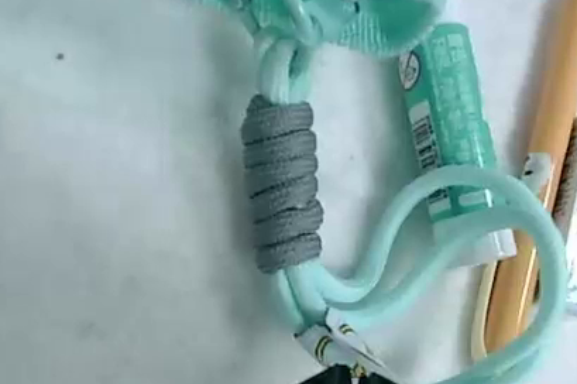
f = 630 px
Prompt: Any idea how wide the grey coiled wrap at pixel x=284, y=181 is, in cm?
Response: 1.5 centimeters

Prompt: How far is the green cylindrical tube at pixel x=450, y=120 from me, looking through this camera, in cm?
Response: 14.9 centimeters

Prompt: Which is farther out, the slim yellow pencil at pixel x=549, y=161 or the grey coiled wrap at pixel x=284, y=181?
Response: the slim yellow pencil

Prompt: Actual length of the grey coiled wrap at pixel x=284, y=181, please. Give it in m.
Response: 0.033 meters

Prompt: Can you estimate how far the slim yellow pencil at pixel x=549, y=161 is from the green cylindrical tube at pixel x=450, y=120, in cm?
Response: 3.8 centimeters

